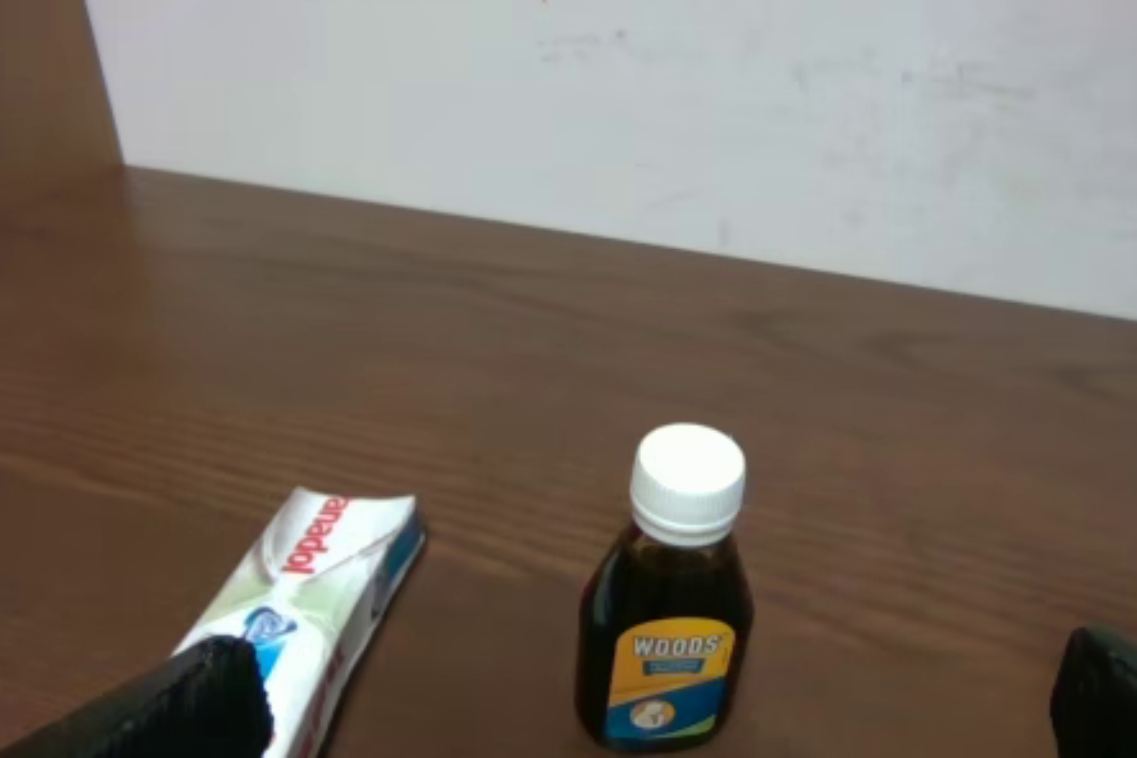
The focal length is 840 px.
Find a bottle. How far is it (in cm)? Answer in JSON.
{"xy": [667, 610], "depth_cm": 23.2}
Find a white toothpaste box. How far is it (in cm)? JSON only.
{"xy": [303, 600], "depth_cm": 26.9}
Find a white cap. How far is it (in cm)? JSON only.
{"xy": [690, 457], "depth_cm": 22.1}
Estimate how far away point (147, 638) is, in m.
0.29
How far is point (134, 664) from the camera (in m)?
0.28
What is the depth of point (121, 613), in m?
0.30
